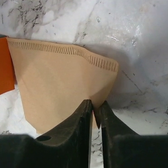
The z-distance from the camera to point (148, 28) is 0.106 meters.
The z-distance from the camera to the coffee filter near (60, 85) is 0.161 meters.
The z-distance from the camera to point (92, 6) is 0.118 meters.
The z-distance from the camera to point (70, 97) is 0.161 meters.
The z-distance from the camera to point (26, 8) is 0.147 meters.
The z-distance from the camera to point (30, 63) is 0.168 meters.
Between point (53, 134) and point (69, 9), the lens is nearest to point (53, 134).
